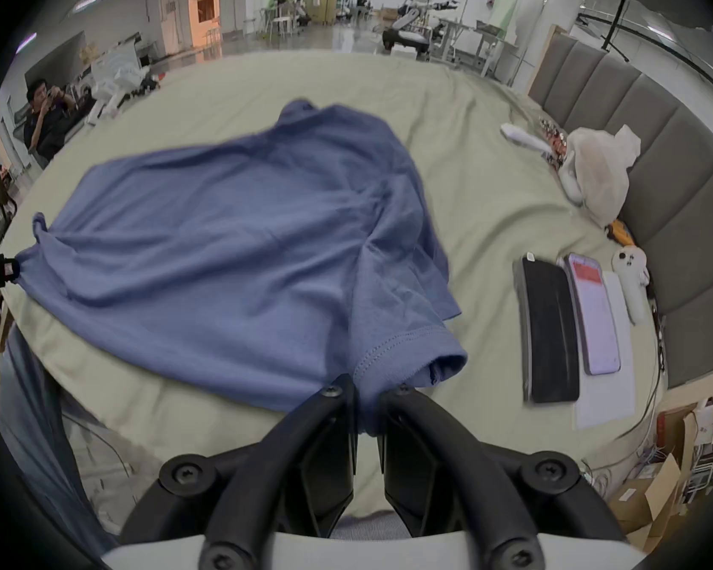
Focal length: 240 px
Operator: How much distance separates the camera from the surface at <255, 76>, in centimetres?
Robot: 43.9 centimetres
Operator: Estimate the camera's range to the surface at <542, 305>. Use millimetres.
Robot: 201 millimetres
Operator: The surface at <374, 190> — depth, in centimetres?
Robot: 23.4 centimetres
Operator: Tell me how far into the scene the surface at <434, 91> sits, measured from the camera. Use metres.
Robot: 0.438 metres
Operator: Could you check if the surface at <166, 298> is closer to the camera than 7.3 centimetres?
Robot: no
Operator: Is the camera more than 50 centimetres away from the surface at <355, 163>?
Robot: no
